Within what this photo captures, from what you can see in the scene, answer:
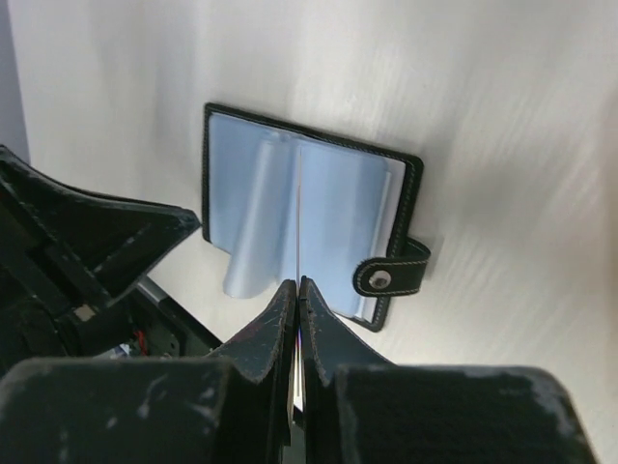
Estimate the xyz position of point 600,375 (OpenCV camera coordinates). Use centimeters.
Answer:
(12.2, 5.9, 15.7)

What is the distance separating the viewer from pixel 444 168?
0.174 meters

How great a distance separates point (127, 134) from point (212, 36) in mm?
143

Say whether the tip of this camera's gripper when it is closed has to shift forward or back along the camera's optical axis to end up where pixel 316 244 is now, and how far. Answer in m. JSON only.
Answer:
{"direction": "forward", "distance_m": 0.073}

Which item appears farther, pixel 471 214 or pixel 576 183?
pixel 471 214

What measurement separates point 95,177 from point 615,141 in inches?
16.95

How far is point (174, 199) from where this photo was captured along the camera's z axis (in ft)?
1.041

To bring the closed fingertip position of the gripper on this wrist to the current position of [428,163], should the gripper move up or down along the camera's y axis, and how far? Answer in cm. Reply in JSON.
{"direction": "up", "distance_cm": 5.4}

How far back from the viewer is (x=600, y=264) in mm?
147

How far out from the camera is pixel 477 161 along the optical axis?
0.541ft

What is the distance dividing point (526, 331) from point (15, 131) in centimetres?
62.5

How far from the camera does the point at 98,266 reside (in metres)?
0.220

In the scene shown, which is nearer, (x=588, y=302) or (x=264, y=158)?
(x=588, y=302)

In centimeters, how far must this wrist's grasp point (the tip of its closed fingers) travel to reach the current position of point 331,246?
6.9

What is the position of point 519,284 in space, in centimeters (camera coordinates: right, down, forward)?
(9.4, 2.2, 16.7)

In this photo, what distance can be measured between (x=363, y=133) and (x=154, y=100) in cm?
19.1

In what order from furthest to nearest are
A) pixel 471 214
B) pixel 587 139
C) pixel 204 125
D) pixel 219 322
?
pixel 219 322, pixel 204 125, pixel 471 214, pixel 587 139

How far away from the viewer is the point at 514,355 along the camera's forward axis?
17.7 cm

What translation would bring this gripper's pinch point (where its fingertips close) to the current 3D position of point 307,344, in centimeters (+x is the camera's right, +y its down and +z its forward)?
(0.3, 0.5, -6.3)

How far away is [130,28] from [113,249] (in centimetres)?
18.4

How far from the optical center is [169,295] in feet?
1.204

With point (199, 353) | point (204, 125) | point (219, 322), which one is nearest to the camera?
point (204, 125)

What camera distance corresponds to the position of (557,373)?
0.167m

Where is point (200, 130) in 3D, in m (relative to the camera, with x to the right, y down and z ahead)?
(-0.079, -0.076, 0.273)

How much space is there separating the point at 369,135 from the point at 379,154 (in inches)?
0.47

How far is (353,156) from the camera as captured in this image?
19.3 centimetres
